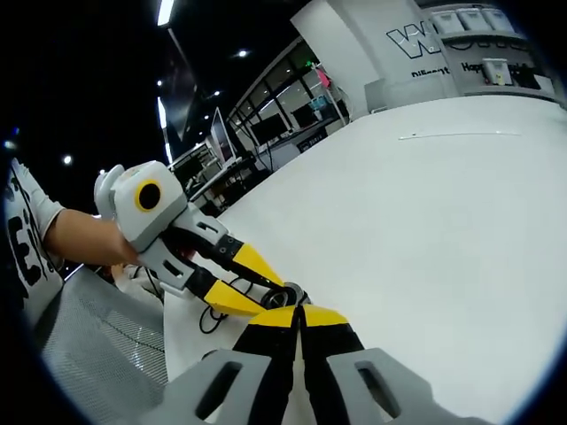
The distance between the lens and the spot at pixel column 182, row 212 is 17.3cm.
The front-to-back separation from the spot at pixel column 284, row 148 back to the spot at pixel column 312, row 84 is 85.9cm.
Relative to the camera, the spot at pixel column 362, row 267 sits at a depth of 14.3cm.
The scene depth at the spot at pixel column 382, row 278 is 12.4cm.
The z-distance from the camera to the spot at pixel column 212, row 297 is 12.3cm.
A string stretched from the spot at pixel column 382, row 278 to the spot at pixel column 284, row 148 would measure 214.2cm.
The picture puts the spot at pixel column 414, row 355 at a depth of 6.5cm.
